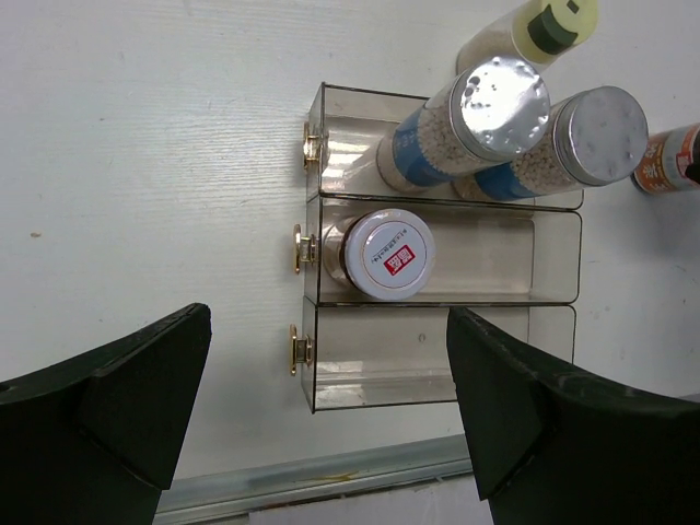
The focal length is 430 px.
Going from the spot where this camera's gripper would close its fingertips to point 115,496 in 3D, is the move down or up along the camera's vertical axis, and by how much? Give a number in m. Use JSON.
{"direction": "down", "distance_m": 0.032}

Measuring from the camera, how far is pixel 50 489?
0.234 feet

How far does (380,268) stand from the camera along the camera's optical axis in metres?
0.28

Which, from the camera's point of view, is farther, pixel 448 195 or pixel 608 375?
pixel 608 375

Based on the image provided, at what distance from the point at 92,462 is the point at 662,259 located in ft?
1.78

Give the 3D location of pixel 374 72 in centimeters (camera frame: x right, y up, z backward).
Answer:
(2.9, 17.1, -37.6)

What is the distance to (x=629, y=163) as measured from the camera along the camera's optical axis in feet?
0.84

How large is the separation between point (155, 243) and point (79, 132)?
0.331 ft

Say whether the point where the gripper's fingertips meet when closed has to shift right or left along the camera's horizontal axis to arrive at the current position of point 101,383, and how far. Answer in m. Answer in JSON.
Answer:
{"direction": "left", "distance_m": 0.042}

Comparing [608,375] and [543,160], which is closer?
[543,160]

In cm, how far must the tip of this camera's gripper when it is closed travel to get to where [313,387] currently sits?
19.5

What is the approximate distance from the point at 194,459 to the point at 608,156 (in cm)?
37.7

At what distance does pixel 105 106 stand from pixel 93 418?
322mm

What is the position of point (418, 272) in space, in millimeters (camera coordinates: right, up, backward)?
(51, -4, -288)

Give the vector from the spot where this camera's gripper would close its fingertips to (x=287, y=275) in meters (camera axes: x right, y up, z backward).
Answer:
(-0.041, 0.010, -0.218)

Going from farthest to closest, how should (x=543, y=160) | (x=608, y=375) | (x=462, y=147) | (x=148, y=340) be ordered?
1. (x=608, y=375)
2. (x=543, y=160)
3. (x=462, y=147)
4. (x=148, y=340)

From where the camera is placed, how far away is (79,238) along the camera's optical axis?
0.33m

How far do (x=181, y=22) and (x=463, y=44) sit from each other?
24.7 centimetres

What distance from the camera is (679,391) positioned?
18.36 inches

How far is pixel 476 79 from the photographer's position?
23.3 cm

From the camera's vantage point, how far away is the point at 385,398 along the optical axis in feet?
1.29

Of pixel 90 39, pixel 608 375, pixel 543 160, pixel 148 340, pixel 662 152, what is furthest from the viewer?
pixel 608 375

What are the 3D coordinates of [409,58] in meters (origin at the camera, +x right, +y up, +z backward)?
(0.061, 0.187, -0.383)

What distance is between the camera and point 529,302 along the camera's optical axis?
39.4 cm

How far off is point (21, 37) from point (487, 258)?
0.42 metres

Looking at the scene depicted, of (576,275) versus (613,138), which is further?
(576,275)

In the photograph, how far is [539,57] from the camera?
31.6cm
